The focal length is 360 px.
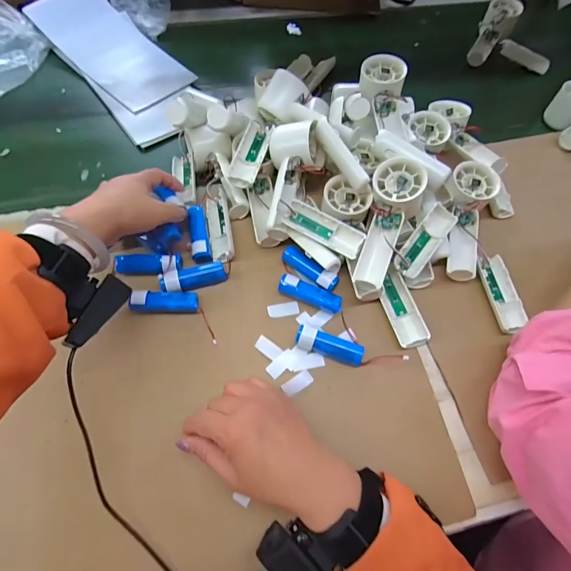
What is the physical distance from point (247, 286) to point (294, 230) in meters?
0.09

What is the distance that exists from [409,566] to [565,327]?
9.42 inches

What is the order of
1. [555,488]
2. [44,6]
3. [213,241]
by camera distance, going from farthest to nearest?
[44,6] > [213,241] > [555,488]

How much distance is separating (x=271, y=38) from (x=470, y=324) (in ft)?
2.12

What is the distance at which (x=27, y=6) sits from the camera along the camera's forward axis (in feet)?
2.04

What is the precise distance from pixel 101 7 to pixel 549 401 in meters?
0.87

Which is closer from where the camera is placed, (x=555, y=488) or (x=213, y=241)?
(x=555, y=488)

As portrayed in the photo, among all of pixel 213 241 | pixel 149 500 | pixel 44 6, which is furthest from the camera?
pixel 44 6

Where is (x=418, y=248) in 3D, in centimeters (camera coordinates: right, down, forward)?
(15.5, -4.2, 42.4)

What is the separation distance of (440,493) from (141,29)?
2.717ft

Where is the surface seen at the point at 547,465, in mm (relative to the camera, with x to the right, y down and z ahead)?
(200, 137, 278)

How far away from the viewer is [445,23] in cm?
70.5

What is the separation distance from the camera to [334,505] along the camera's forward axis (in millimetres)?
274

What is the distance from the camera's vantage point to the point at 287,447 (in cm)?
28.5

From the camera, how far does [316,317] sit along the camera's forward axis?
41.4cm

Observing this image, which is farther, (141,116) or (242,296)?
(141,116)

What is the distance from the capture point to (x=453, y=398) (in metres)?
0.38

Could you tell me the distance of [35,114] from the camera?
56.4 centimetres

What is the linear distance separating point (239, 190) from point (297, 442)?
298 mm

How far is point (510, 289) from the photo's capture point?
42.7 centimetres

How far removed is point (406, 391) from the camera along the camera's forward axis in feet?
1.29

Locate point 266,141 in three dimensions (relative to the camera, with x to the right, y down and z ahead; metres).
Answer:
(-0.024, -0.179, 0.452)

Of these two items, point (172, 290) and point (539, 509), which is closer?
point (539, 509)
